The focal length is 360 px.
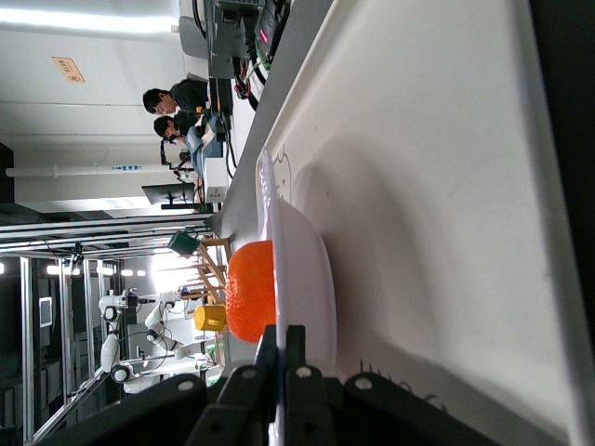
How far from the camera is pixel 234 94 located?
81.8cm

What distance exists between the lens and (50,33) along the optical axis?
274.4 centimetres

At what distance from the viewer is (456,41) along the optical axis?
0.365 feet

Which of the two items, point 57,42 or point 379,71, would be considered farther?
point 57,42

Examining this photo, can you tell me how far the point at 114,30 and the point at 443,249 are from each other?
3426 mm

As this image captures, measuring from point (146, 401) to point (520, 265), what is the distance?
0.111 meters

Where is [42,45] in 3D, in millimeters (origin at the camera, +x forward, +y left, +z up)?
(2924, 2117, 1464)

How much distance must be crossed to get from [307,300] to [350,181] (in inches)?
2.71

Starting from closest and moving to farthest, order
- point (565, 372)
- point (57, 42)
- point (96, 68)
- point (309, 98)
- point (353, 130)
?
1. point (565, 372)
2. point (353, 130)
3. point (309, 98)
4. point (57, 42)
5. point (96, 68)

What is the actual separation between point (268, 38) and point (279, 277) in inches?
11.51

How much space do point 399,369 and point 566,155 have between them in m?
0.112

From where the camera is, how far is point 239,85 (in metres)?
0.486

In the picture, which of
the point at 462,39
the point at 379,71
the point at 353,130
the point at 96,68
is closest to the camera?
the point at 462,39

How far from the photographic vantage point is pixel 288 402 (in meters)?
0.104

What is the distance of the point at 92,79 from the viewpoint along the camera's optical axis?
3.403 m

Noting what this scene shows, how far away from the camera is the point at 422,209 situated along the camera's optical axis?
135mm

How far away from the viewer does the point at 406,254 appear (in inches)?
5.81

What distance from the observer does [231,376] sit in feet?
0.390

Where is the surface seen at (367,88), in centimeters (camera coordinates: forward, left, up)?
(17.0, -3.2, 6.4)

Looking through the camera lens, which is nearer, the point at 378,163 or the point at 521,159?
the point at 521,159

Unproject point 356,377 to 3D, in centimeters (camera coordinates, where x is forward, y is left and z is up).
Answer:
(11.3, -1.8, -4.9)

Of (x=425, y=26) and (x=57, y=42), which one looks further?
(x=57, y=42)

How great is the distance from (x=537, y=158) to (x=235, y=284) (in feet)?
0.548
